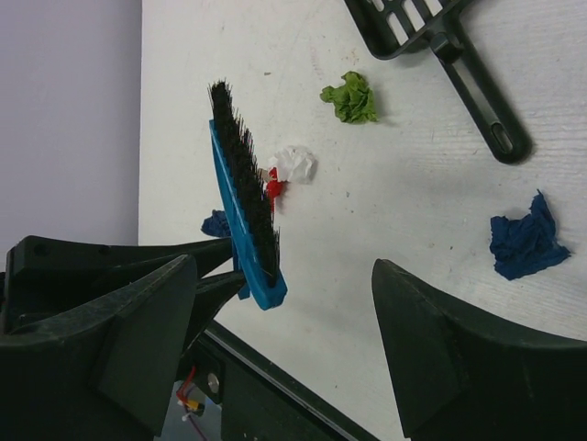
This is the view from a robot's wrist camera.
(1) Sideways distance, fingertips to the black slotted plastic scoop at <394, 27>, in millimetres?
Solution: right 90mm
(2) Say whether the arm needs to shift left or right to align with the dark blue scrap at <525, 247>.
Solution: right
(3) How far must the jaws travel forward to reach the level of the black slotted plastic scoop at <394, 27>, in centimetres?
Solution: 23.5cm
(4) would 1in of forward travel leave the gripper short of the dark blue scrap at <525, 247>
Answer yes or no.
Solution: yes
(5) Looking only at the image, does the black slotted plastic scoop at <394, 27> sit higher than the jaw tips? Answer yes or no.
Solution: yes
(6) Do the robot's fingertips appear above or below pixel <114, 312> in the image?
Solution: above
